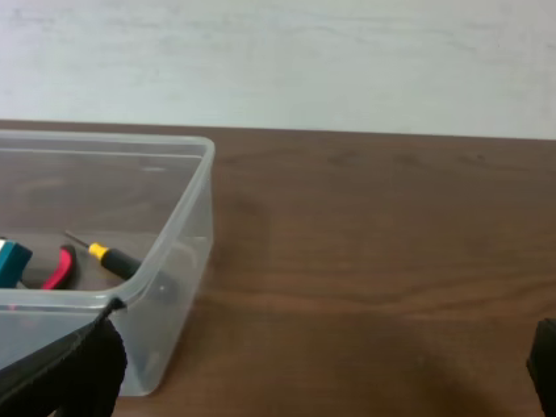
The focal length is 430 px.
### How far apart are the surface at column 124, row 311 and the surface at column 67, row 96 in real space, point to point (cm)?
Just about 49 centimeters.

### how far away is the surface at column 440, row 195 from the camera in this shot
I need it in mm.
About 462 millimeters from the camera.

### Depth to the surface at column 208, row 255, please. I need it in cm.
Roughly 39 centimeters.

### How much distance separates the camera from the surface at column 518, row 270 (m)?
I'd say 0.36 meters.

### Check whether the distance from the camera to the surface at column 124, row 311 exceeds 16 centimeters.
Yes.

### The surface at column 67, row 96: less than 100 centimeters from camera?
Yes.

